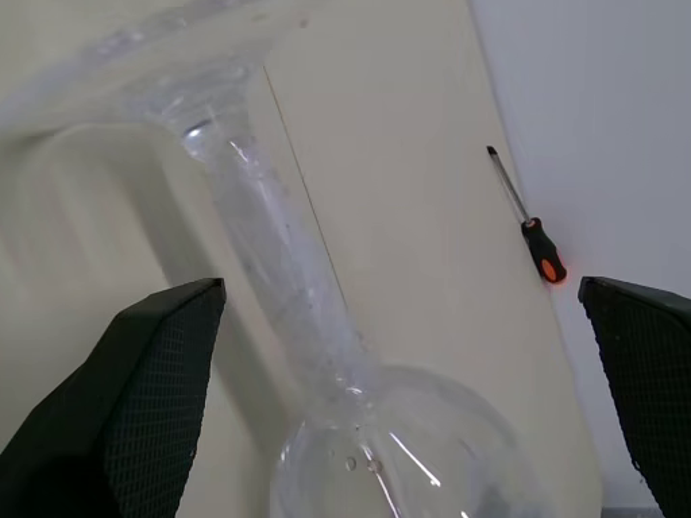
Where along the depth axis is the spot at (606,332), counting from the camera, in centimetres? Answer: about 9.2 cm
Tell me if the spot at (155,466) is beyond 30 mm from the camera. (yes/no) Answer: yes
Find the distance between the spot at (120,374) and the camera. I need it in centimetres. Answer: about 6.4 cm
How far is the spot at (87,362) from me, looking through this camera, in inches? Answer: about 2.6 in
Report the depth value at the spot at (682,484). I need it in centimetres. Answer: about 7.3 cm
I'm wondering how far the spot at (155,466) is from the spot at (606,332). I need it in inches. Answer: about 3.0 in
